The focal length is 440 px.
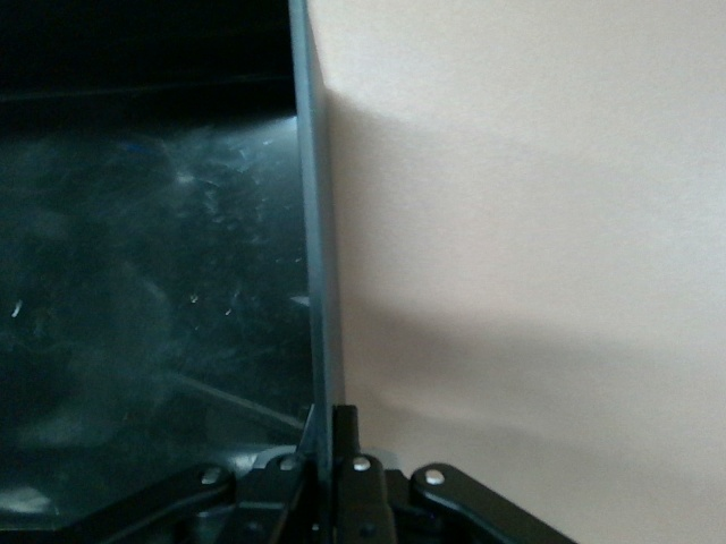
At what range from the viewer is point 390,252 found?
0.21m

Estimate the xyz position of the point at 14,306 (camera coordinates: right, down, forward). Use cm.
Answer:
(-18.2, 1.7, 22.5)

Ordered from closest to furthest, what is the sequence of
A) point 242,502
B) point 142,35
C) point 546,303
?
point 242,502 → point 142,35 → point 546,303

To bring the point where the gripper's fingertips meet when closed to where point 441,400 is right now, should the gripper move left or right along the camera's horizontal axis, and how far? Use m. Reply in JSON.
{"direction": "right", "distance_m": 0.048}

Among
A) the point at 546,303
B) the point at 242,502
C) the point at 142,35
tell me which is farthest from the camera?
the point at 546,303

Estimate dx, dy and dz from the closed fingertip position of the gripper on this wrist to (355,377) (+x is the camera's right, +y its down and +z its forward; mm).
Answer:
(6, -8, 55)

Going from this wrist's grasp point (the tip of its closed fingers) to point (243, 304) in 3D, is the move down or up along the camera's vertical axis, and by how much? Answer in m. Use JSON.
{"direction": "up", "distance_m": 0.045}

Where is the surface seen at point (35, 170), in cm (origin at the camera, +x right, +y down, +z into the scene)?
(-16.7, -5.2, 22.0)

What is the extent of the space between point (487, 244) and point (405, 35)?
10.5 centimetres

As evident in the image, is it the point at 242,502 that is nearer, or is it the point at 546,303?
the point at 242,502

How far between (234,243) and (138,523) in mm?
139

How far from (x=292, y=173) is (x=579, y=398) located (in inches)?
6.94

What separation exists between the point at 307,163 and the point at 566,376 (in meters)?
0.17

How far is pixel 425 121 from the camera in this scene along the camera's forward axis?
20.6 cm

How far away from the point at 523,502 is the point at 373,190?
172 mm

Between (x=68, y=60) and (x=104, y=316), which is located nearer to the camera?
(x=68, y=60)

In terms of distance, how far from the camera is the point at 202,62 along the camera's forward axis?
0.19 m

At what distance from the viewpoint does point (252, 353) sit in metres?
0.22

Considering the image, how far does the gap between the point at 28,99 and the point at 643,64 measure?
29.6 centimetres

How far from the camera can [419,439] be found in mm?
219

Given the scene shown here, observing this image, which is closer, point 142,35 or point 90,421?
point 142,35

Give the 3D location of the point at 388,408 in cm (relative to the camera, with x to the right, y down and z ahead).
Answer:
(1.1, 6.7, 21.9)

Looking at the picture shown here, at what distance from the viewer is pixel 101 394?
0.22 m

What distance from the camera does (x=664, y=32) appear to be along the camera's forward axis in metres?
0.20

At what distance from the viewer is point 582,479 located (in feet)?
0.71

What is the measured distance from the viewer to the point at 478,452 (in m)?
0.22

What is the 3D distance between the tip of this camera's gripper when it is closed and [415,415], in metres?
0.07
